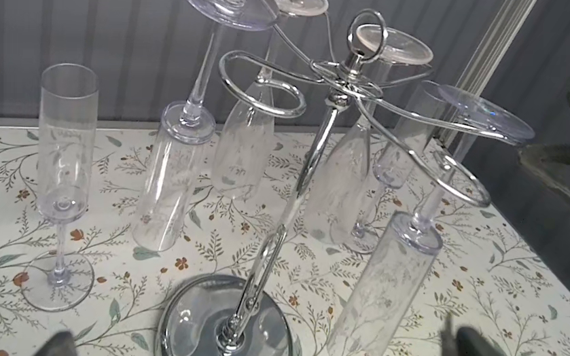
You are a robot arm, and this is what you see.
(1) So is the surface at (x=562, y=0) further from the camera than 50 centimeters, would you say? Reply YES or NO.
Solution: YES
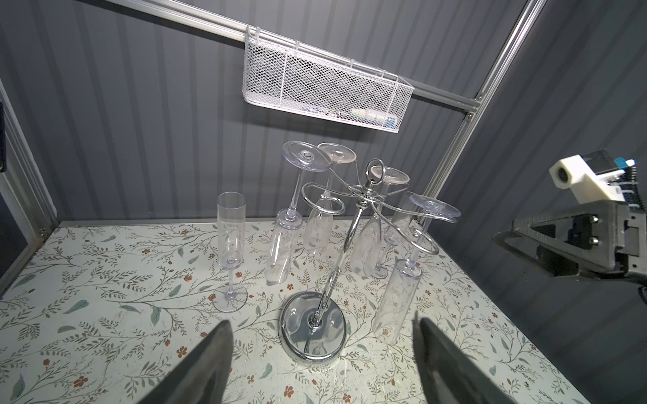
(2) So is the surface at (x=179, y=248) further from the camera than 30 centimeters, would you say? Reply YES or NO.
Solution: YES
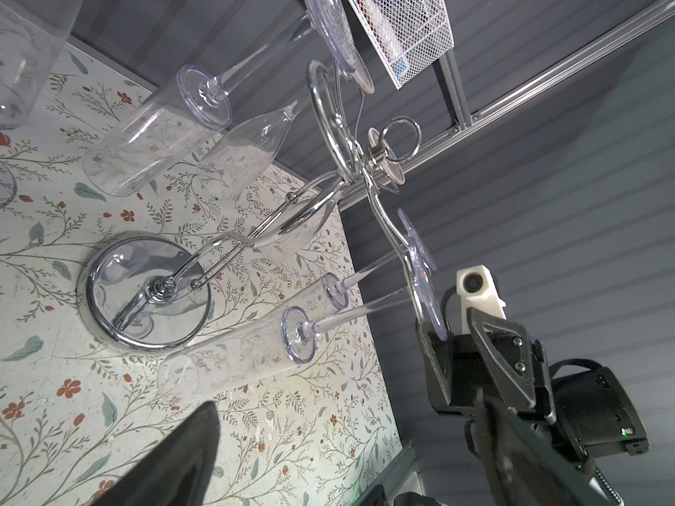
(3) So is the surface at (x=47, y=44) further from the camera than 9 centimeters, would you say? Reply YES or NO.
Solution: YES
